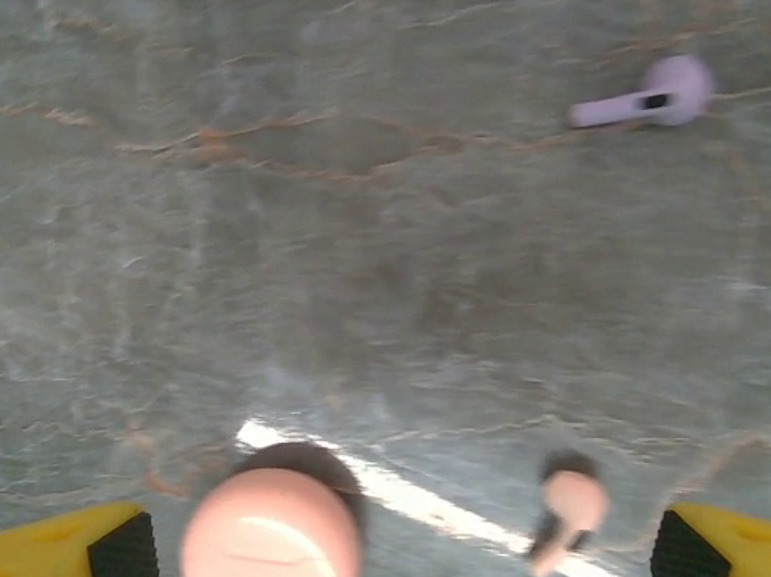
To close the horizontal gap between the lilac earbud near (649,96) and the gripper by moving only the lilac earbud near (649,96), should it be shifted left or right?

left

To move the pink earbud near (567,512) to the centre of the picture, should it be slid right or left?

left

